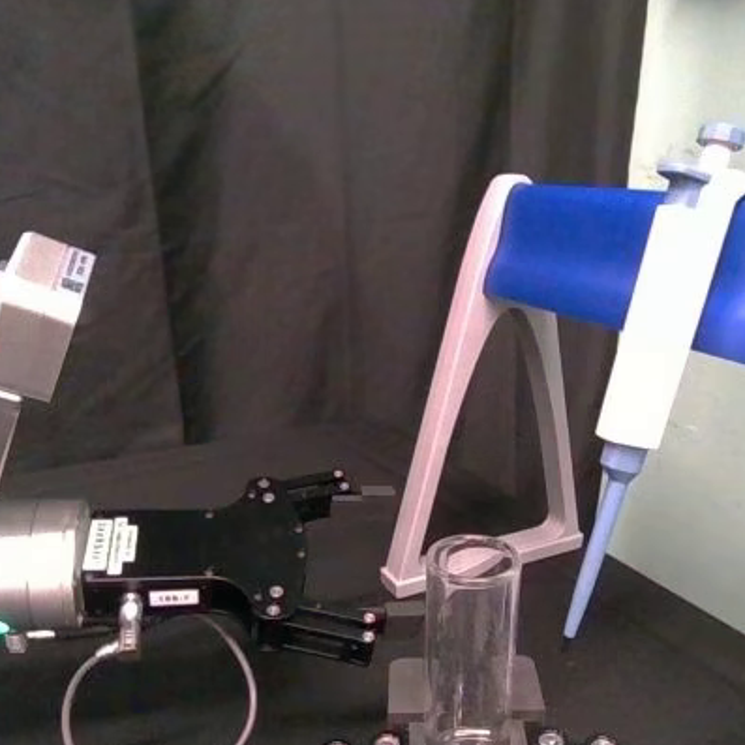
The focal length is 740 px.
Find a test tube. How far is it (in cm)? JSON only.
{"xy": [471, 592], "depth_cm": 13.4}
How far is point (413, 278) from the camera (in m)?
0.810
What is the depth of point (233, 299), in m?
0.748
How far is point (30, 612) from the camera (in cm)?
30.8
